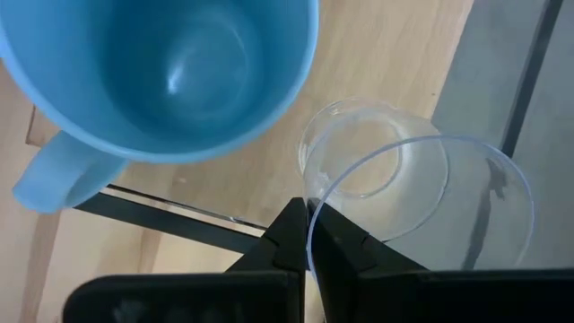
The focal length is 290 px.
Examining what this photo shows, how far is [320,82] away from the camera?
0.184 m

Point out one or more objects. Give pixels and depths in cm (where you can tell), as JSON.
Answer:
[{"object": "clear glass", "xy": [394, 187]}, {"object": "blue mug", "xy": [179, 73], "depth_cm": 16.6}]

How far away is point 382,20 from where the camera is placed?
186mm

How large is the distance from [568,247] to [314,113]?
1.988 meters

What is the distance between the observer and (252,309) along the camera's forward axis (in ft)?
0.115

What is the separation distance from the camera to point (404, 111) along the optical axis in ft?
0.637

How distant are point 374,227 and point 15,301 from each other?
36.8 centimetres

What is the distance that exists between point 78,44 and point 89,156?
0.043 metres

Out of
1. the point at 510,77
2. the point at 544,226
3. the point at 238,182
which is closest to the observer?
the point at 238,182

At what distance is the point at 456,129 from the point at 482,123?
14.5 centimetres

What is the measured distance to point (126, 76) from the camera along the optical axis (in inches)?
5.55

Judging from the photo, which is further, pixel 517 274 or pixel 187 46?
pixel 187 46

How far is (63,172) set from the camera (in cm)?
9.0

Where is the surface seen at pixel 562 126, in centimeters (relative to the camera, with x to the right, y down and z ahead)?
(134.0, -16.1, 139.3)

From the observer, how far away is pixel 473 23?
4.085 ft

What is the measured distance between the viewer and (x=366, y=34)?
7.30 inches

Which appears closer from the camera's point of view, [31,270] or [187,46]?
[187,46]

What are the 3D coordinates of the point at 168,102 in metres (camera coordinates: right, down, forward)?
(-0.066, -0.032, 0.165)
